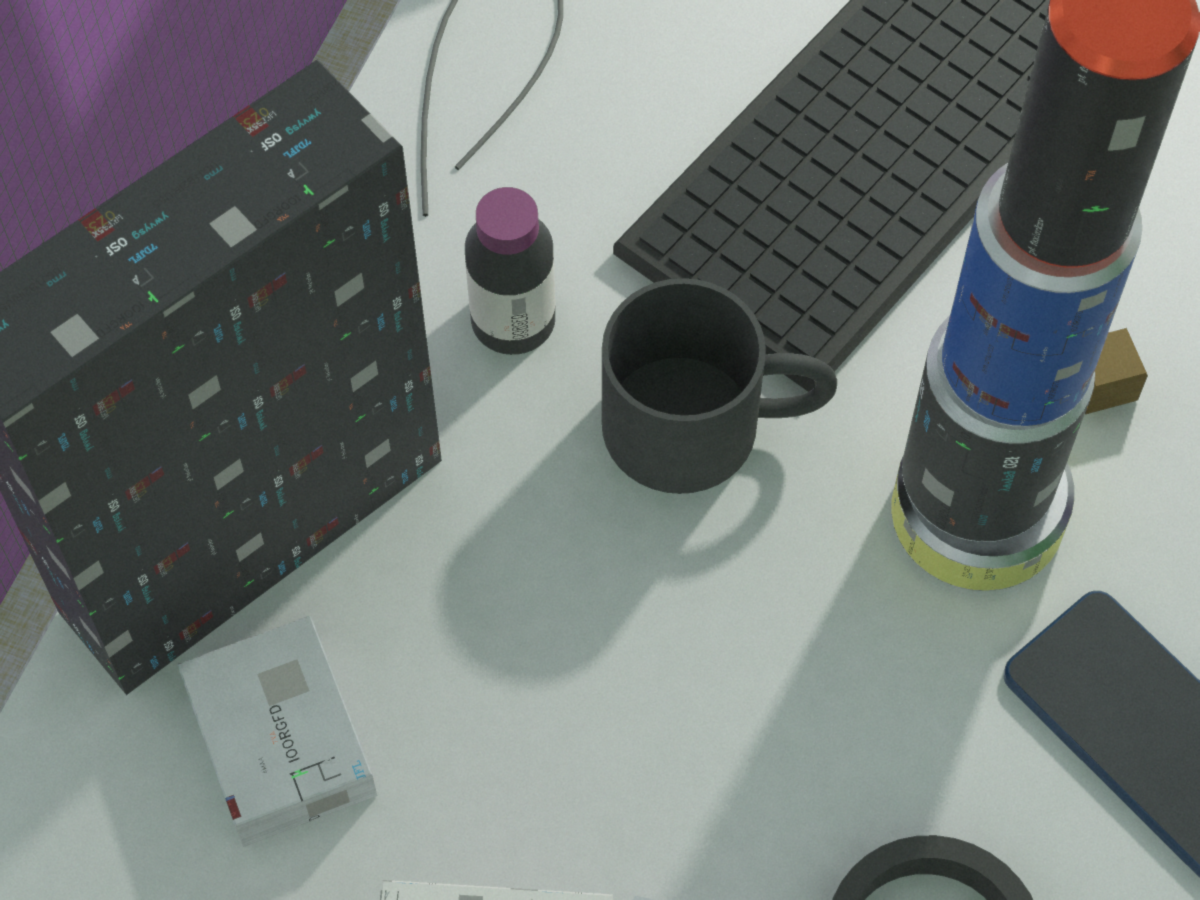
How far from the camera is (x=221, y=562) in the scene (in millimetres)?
1159

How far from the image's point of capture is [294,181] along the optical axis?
99.4cm

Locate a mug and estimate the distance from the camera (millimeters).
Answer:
(692, 373), 1267 millimeters

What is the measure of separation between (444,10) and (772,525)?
1.162 feet

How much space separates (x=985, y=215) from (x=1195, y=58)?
415 mm

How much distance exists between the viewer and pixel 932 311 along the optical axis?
1.29 metres

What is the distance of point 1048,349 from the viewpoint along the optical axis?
1029 millimetres

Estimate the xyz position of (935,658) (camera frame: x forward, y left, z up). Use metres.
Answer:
(1.201, -0.160, -0.099)

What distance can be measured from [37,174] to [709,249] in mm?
713

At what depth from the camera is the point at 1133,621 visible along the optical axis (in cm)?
120.1

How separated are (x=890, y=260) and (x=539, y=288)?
0.19 m

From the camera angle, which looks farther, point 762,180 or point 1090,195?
point 762,180

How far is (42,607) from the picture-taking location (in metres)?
2.04

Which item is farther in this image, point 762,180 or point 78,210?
point 78,210

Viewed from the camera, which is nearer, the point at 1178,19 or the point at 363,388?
the point at 1178,19

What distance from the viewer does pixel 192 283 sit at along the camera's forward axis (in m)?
0.97

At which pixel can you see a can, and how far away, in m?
[1027,322], 1.013 m

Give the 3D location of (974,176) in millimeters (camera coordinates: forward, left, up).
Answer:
(1306, -194, 142)

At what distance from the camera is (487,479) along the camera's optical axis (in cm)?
124.4
